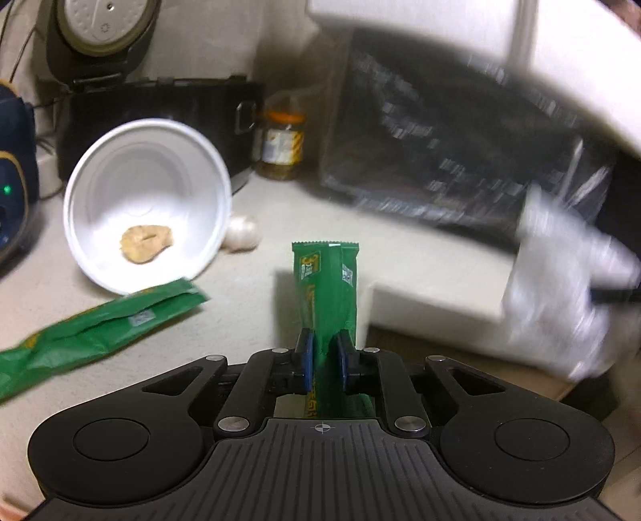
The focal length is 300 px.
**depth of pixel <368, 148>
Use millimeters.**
391 millimeters.

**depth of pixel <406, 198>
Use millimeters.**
417 millimeters.

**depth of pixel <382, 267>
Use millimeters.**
335 millimeters.

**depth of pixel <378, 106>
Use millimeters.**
356 millimeters.

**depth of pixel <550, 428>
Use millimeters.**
45 millimeters.

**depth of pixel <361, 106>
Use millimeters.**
363 millimeters.

